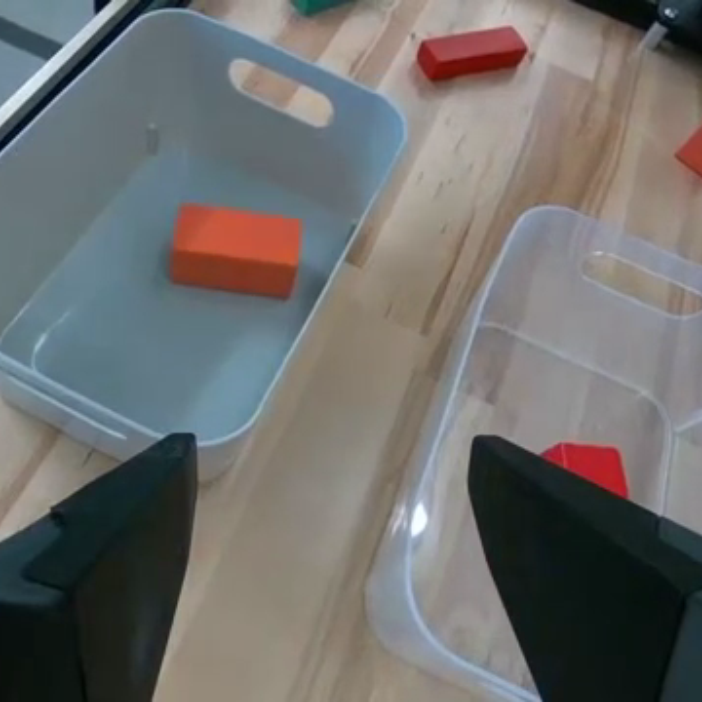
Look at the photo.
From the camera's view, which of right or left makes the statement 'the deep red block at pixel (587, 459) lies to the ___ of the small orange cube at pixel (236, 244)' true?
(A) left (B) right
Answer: B
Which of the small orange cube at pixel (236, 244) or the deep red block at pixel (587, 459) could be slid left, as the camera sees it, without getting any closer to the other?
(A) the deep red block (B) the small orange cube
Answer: B
